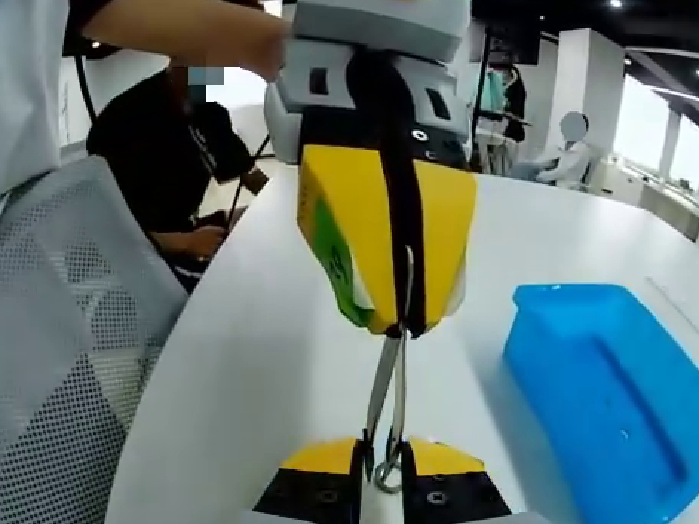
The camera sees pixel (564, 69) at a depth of 292.7 centimetres.
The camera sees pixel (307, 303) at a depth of 24.9 centimetres.
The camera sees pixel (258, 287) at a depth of 26.9 centimetres.
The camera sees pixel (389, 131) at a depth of 10.3 centimetres.
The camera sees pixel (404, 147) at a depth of 9.4 centimetres.
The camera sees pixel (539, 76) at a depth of 330.5 centimetres.
